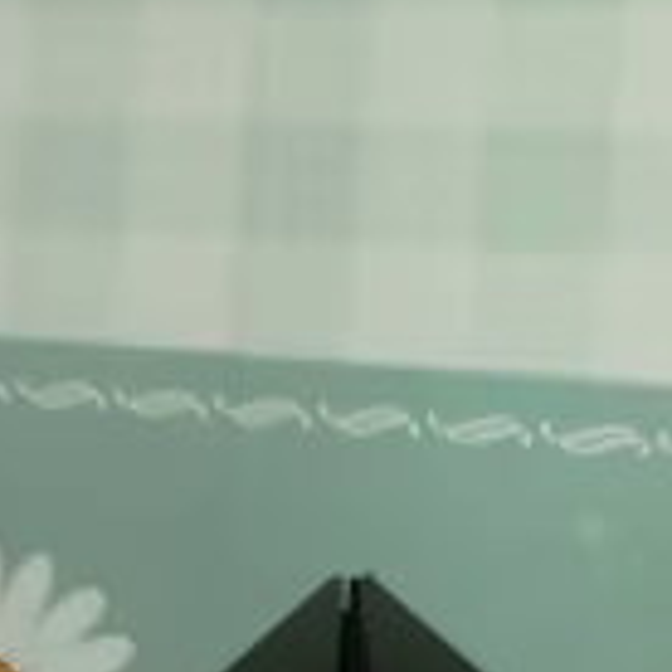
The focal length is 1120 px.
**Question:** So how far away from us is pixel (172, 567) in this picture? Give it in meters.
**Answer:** ~0.386 meters

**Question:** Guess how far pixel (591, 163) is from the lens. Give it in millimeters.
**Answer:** ~359 millimeters

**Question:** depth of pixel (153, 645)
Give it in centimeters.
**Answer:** ~38.5 centimeters

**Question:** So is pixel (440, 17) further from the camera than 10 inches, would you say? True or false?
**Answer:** True

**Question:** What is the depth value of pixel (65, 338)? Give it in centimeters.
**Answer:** ~40.0 centimeters

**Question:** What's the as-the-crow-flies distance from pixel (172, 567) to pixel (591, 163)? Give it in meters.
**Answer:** ~0.196 meters

